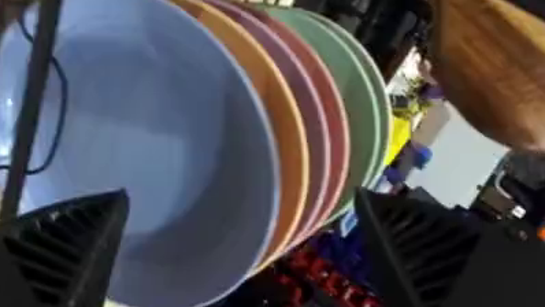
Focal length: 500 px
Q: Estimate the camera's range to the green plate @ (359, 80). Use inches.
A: 13.2 inches
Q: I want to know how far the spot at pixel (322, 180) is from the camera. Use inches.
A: 10.8 inches
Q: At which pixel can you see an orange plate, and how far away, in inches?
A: (286, 148), 10.0 inches
